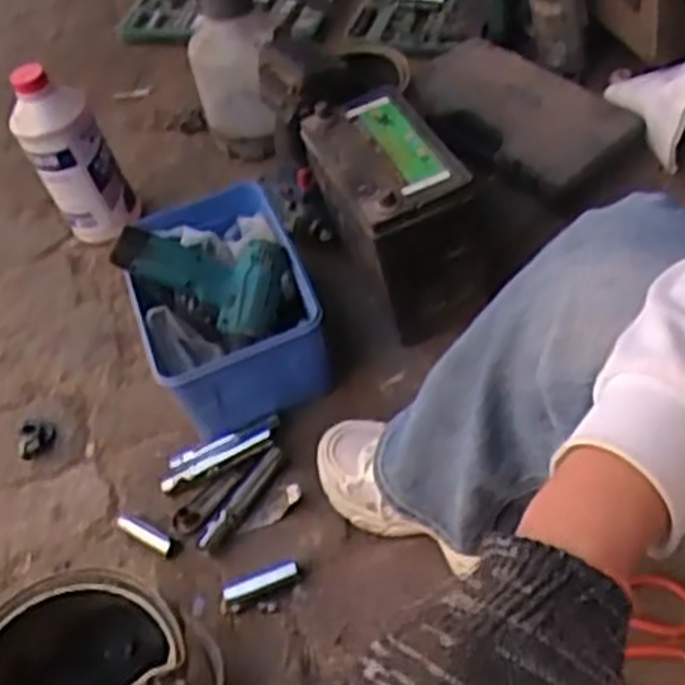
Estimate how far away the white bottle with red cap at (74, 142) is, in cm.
107.0
